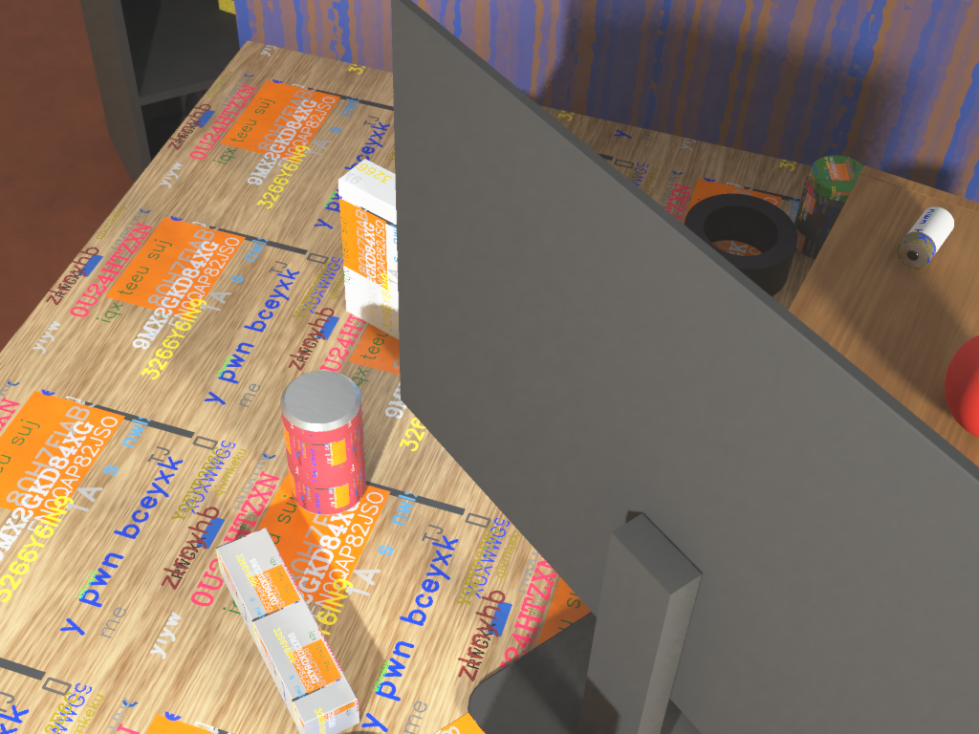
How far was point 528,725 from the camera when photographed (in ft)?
3.40

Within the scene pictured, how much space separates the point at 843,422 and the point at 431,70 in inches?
13.47

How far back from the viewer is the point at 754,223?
140.9cm

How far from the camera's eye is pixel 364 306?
1320mm

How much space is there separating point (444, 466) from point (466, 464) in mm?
174

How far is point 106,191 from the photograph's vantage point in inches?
96.92

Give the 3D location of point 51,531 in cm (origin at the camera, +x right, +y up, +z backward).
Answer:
(-37.4, -14.1, -115.5)

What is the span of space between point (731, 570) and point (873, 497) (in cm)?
15.4

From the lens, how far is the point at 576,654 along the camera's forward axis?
108.0 centimetres

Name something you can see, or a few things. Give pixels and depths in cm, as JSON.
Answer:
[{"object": "box", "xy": [288, 636], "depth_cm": 105.1}]

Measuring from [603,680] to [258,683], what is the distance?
0.29m

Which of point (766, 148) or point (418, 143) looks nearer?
point (418, 143)

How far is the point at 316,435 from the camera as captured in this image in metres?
1.09

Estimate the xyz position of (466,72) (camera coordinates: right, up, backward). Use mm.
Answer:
(-14, 172, -790)

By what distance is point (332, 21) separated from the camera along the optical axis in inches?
62.72

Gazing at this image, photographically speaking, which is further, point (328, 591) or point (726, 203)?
point (726, 203)

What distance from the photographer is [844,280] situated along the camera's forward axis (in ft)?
3.40

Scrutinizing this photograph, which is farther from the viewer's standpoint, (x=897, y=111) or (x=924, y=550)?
(x=897, y=111)
